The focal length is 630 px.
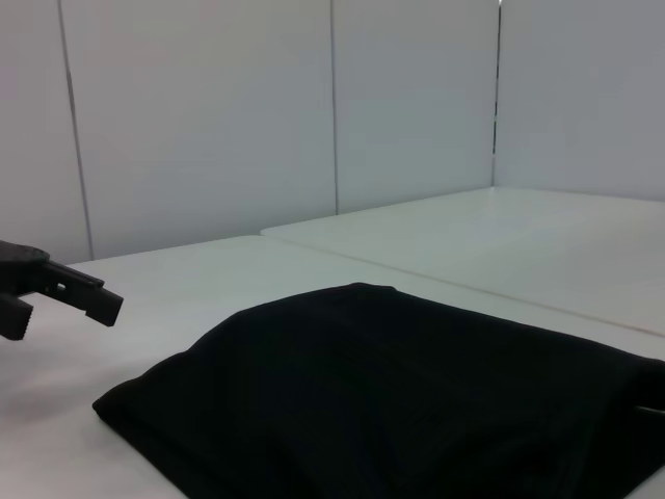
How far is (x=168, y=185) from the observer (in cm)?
88.9

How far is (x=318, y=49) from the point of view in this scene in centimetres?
98.5

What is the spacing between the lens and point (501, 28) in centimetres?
120.9

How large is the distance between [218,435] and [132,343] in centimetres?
18.5

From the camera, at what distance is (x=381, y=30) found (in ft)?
3.446

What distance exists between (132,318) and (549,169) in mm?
893

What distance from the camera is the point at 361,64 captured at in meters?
1.040

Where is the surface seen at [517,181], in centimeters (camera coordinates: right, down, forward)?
(35.5, -13.8, 125.6)

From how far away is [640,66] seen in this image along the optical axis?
3.420ft

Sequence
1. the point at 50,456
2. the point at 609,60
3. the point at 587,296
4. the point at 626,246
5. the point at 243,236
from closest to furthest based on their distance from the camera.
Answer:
the point at 50,456 → the point at 587,296 → the point at 626,246 → the point at 243,236 → the point at 609,60

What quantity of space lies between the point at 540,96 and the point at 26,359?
1.003 m

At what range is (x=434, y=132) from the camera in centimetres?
116.9

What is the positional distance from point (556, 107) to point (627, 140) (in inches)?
5.64

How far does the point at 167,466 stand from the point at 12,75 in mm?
611

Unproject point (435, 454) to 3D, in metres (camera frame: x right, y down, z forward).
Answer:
(0.048, 0.102, 0.316)

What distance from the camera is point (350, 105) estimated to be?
1043mm

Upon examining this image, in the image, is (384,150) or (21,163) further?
(384,150)

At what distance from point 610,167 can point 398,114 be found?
15.15 inches

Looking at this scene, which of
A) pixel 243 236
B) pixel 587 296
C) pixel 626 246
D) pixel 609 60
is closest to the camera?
pixel 587 296

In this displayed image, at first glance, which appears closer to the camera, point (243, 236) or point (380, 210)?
point (243, 236)

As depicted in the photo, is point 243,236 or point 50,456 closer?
point 50,456

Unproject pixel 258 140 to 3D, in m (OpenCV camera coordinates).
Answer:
(-0.123, -0.167, 0.955)

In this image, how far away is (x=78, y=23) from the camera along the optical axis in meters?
0.785
